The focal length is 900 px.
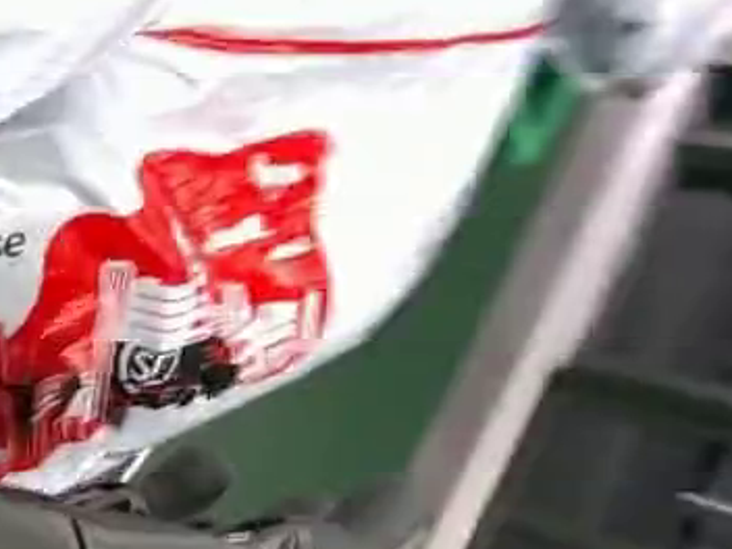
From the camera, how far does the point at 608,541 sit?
2.855 m

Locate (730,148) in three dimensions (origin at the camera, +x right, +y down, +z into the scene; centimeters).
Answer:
(125.6, -44.5, 345.6)

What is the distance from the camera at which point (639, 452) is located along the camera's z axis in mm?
3028

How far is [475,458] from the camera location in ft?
9.190

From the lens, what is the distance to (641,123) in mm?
3540

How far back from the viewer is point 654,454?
3.023 meters

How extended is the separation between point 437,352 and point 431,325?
1.26 inches

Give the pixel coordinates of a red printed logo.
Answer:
[186, 296]

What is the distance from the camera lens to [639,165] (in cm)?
353.7

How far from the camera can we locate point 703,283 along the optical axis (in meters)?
3.412

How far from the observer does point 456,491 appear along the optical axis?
2.762m

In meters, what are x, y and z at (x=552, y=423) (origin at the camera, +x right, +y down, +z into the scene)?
(0.594, 0.493, 3.139)
